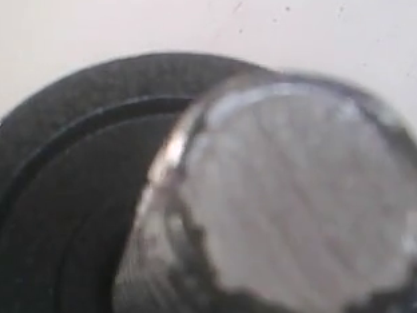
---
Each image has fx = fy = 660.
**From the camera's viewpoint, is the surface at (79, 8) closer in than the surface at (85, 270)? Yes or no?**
No.

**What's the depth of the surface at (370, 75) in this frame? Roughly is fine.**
0.23 m.

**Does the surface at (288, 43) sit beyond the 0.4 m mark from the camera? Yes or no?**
No.

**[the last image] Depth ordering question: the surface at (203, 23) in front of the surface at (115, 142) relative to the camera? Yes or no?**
No.

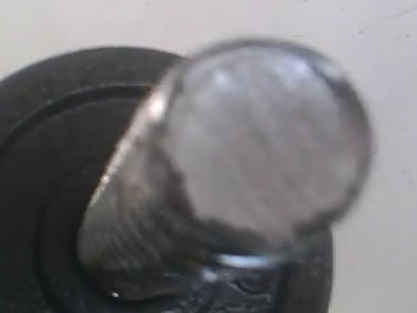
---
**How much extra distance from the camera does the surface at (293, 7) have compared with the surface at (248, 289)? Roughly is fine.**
0.14 m.

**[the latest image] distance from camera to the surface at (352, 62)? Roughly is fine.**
0.23 m.

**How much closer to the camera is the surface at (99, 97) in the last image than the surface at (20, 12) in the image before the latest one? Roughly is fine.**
0.40 m.

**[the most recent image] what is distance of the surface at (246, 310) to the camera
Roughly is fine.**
0.10 m.

